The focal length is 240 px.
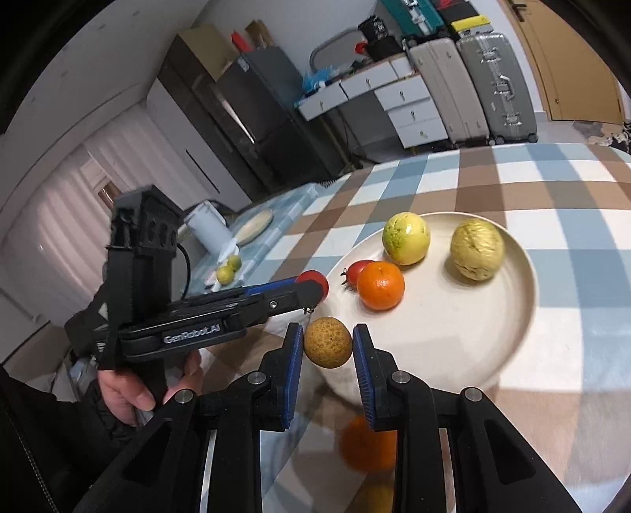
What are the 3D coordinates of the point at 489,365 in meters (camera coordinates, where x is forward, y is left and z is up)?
(0.121, -0.104, -0.059)

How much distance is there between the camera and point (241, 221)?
1204 mm

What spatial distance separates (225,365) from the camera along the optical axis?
282 mm

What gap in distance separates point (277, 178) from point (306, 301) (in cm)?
250.6

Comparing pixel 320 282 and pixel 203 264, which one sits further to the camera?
pixel 203 264

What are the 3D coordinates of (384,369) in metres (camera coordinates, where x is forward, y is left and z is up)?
(0.085, -0.022, -0.037)

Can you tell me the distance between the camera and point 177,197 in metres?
2.744

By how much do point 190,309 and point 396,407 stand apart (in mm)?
122

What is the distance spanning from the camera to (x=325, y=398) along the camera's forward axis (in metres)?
0.182

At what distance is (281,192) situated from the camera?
8.113 feet

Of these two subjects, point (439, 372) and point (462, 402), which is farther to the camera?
point (439, 372)

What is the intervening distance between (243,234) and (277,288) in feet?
2.652

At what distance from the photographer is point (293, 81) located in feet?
5.289

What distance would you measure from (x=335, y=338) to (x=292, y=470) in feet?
0.427

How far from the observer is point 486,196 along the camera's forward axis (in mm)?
243

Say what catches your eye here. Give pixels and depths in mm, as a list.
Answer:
- orange (381, 285): 193 mm
- brown fruit (327, 347): 115 mm
- plate (454, 336): 158 mm
- tomato (316, 274): 191 mm

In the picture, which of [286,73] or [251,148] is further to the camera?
[251,148]

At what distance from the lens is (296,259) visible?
0.377 meters
